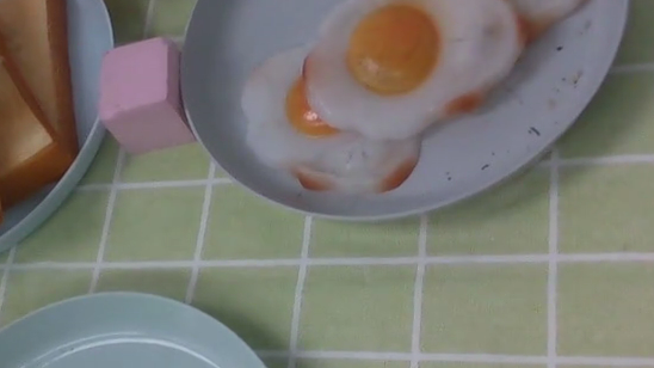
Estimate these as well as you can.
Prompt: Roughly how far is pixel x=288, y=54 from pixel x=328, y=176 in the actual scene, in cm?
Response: They're about 6.7 cm apart.

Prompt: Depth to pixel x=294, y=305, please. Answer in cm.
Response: Roughly 42.9 cm.

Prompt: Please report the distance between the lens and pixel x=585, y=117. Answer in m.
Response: I'd estimate 0.431 m.

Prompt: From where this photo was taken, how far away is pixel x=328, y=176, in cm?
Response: Somewhere near 44.2 cm.

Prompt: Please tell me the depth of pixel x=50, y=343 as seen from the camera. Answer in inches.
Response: 17.5 in, roughly.

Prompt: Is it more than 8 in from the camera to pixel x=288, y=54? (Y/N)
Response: Y

